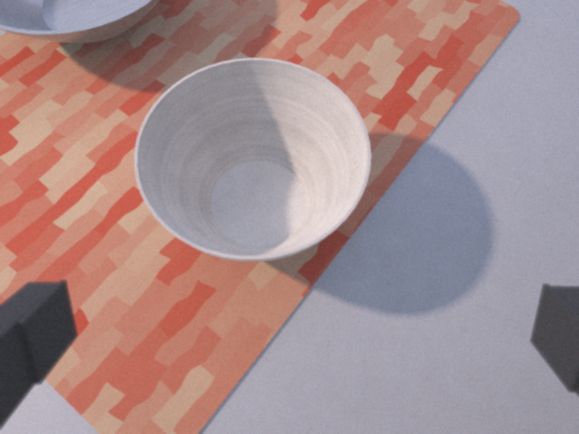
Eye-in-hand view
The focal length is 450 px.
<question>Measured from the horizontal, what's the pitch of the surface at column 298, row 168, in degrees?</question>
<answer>58</answer>
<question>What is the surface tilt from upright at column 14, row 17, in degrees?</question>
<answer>44</answer>
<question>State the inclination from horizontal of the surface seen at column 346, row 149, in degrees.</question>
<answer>68</answer>
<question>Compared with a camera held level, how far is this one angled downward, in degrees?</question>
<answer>66</answer>
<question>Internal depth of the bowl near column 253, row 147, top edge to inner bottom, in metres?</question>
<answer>0.06</answer>
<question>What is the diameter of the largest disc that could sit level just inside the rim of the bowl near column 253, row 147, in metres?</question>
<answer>0.11</answer>
